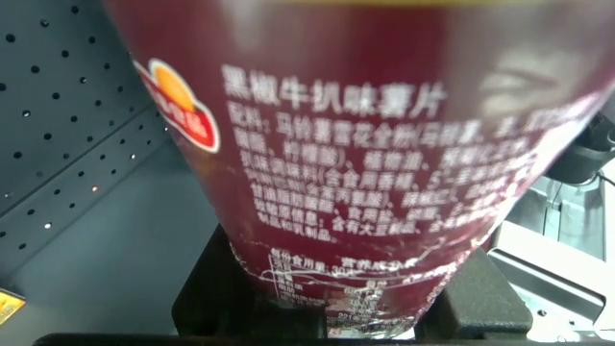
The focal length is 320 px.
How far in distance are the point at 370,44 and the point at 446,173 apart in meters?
0.020

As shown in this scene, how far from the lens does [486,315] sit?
68mm

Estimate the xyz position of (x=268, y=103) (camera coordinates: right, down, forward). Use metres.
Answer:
(-0.004, -0.008, 0.036)

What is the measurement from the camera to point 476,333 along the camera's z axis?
67 mm

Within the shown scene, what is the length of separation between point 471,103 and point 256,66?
0.024 meters

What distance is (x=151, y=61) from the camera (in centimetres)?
4.0

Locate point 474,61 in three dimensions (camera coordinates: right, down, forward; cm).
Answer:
(1.7, -1.2, 3.1)

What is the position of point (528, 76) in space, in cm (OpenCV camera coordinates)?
(2.3, -1.0, 3.2)

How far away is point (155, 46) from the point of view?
3.7 centimetres

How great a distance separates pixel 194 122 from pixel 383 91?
0.025 m

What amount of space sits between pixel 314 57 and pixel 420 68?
0.035 feet

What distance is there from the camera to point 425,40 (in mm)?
29

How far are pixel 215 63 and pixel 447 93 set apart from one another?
0.083ft

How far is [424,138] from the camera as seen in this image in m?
0.037

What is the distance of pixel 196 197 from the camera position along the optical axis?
34.0 cm

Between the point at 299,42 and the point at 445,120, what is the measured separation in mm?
18

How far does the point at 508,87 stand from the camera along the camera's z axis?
3.3cm

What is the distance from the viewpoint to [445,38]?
29 mm
